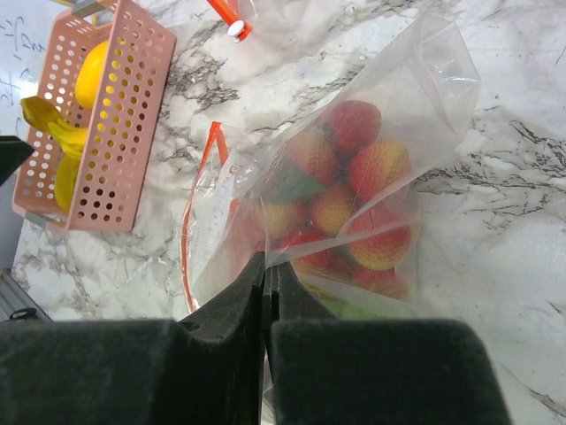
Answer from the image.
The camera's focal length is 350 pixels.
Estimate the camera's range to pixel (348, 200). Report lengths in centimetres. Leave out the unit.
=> 20.4
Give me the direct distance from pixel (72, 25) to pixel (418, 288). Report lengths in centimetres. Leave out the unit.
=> 58.8
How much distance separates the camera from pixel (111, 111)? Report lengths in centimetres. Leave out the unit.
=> 40.1
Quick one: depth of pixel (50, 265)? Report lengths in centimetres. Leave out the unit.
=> 59.6
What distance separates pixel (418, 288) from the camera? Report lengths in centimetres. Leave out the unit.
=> 23.8
